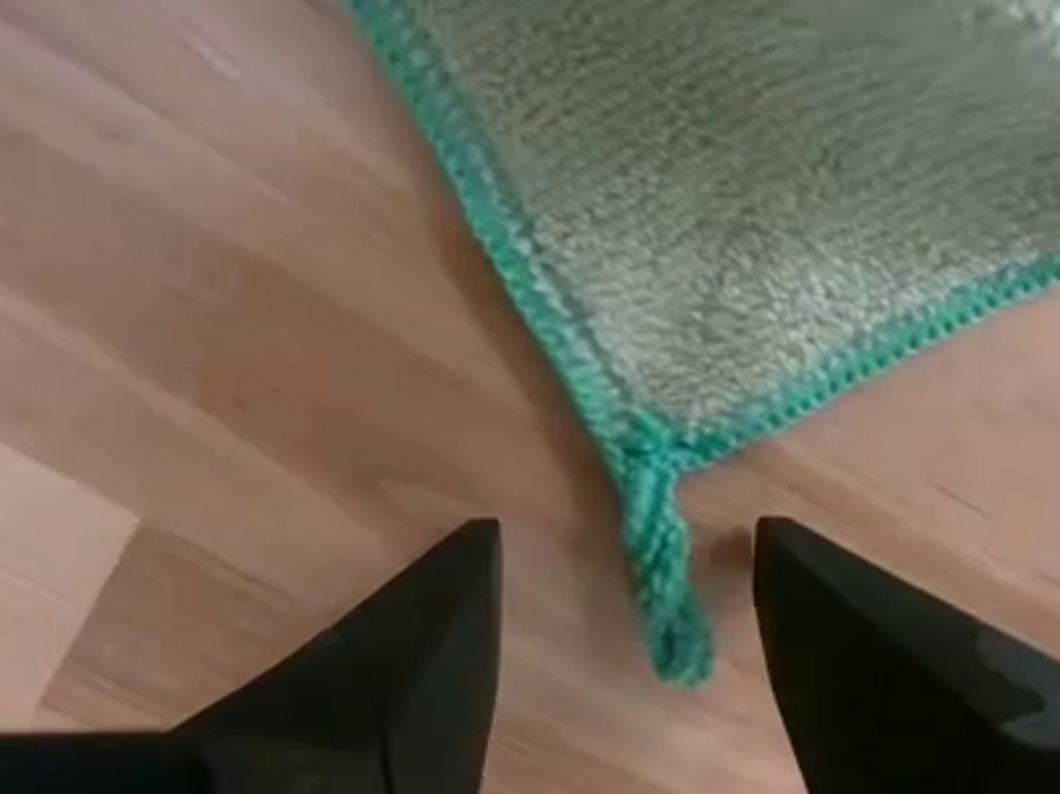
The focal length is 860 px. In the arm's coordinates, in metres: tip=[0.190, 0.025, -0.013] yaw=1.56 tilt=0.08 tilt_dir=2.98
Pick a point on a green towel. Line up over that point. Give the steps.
Green towel: at (800, 138)
Going straight down, the gripper lands at: (639, 551)
Error right in the image ≈ 0.017 m
Error up in the image ≈ 0.051 m
Image right, in the arm's axes = (cos(yaw), sin(yaw)) = (cos(1.56), sin(1.56)) = (0.011, 1.000)
Image up, in the arm's axes = (-sin(yaw), cos(yaw)) = (-1.000, 0.011)
Move = error right × image right + error up × image up = 0.017 × (0.011, 1.000) + 0.051 × (-1.000, 0.011) = (-0.051, 0.018) m
Target = tip + move = (0.190, 0.025) + (-0.051, 0.018) = (0.139, 0.043) m
Length of the move = √((-0.051)² + 0.018²) = 0.054 m
Lined up already (within 0.02 m)? 0.054 ≥ 0.02, so no
